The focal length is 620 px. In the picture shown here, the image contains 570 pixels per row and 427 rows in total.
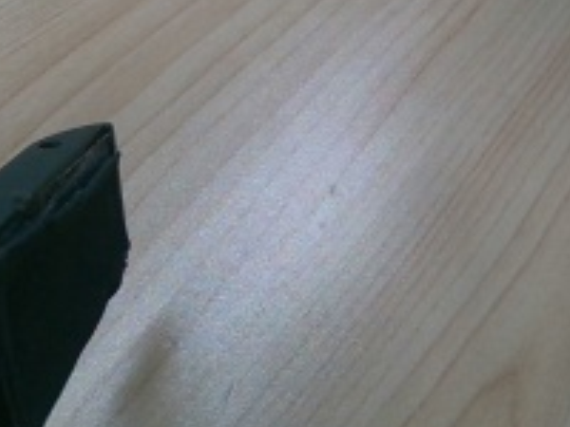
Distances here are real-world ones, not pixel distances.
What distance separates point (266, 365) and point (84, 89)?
0.082 metres

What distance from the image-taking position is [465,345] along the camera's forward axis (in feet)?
0.424

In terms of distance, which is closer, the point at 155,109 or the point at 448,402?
the point at 448,402

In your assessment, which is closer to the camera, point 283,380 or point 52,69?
point 283,380

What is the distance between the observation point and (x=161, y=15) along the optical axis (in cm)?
16.8

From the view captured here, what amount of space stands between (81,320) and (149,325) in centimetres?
4.2

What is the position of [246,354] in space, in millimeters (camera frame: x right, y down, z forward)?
(-7, 28, 127)

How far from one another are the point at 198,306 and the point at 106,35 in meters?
0.080

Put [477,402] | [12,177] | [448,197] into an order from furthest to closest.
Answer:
[448,197]
[477,402]
[12,177]

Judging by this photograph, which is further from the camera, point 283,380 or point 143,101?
point 143,101

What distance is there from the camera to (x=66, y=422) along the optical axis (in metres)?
0.120

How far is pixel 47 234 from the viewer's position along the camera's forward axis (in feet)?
0.253

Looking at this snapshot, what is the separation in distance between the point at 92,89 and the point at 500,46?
11.1cm

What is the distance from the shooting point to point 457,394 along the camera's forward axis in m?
0.125

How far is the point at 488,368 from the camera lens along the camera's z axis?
0.127 m

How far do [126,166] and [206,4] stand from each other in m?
0.056

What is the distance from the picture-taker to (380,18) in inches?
6.78

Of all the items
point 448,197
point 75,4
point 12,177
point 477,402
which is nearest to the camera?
point 12,177

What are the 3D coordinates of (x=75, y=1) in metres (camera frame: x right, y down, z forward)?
(-0.057, -0.058, 0.169)

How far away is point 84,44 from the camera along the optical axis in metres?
0.162

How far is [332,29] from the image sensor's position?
0.169 meters

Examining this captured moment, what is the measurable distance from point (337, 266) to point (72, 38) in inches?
3.65

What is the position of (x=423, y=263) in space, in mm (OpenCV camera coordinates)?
(31, 11, 138)
